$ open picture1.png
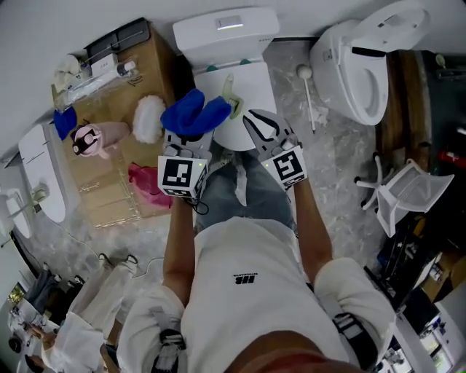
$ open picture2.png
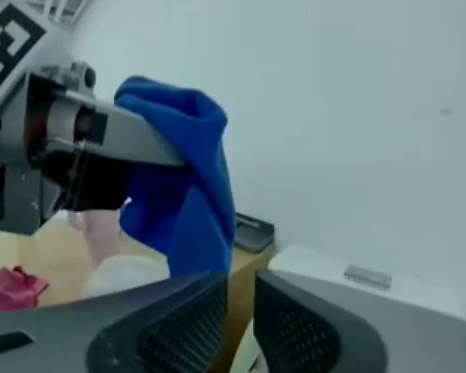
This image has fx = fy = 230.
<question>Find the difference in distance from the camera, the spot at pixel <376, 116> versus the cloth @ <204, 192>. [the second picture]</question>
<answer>11.9 in</answer>
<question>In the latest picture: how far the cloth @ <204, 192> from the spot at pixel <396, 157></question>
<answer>19.2 in</answer>
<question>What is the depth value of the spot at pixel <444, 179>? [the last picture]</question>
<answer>14.9 in</answer>
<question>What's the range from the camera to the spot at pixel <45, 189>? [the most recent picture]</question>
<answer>6.1 in</answer>
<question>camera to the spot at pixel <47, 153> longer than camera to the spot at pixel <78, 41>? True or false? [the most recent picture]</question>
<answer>false</answer>
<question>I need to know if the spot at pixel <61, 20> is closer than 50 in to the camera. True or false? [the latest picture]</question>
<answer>false</answer>
